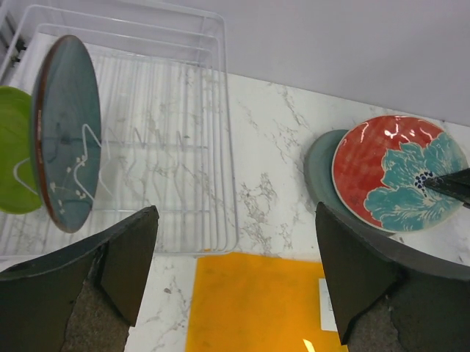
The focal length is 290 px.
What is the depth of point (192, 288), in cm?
39.7
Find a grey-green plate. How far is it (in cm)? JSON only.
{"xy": [319, 167], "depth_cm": 52.6}
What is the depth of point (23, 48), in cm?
49.9
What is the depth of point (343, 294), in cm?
10.9
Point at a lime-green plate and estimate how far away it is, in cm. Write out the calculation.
Position in the image: (12, 155)
Endpoints: (20, 90), (20, 213)
Size in pixels = 213 - 90 = 123 px
True size ≈ 14.8 cm
Distance from the camera = focal length × true size / size in pixels = 290 × 14.8 / 123 = 34.9 cm
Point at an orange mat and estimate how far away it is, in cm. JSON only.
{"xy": [257, 308], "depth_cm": 40.5}
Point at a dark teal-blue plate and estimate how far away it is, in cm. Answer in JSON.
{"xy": [70, 132], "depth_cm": 31.3}
